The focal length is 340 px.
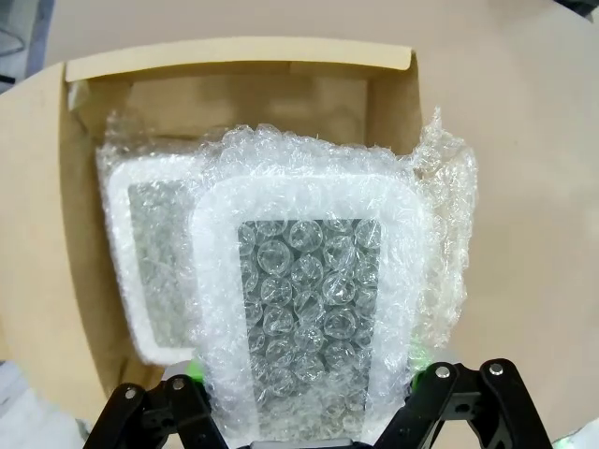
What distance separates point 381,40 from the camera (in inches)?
8.80

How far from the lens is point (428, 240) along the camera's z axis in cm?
9.1

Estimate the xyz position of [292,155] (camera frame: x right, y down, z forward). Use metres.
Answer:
(-0.003, -0.019, 0.088)

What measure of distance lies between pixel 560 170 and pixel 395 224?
287mm

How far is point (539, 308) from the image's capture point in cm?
29.2

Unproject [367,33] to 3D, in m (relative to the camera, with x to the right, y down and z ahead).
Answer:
(0.049, -0.147, 0.222)

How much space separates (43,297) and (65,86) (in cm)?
12.8

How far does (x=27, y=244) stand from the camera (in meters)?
0.16

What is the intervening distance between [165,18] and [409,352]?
265mm

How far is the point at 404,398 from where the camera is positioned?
10.2 centimetres

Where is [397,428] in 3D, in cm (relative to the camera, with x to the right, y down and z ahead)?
(2.4, 5.0, 7.2)

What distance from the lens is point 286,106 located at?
22.9cm

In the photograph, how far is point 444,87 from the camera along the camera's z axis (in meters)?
0.23

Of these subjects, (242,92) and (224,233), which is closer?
(224,233)

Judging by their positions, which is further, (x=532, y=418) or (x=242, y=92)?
(x=242, y=92)

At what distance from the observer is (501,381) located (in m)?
0.09

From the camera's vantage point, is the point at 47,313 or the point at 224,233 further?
the point at 47,313

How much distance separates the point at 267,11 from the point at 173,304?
8.40 inches

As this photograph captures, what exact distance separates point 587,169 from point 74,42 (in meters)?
0.50

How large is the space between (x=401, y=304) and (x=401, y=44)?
0.21 metres

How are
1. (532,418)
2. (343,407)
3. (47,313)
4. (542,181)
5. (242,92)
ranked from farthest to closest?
1. (542,181)
2. (242,92)
3. (47,313)
4. (343,407)
5. (532,418)

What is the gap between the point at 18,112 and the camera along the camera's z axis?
14.7cm

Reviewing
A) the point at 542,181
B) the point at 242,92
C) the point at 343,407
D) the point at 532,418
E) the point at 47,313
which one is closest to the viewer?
the point at 532,418
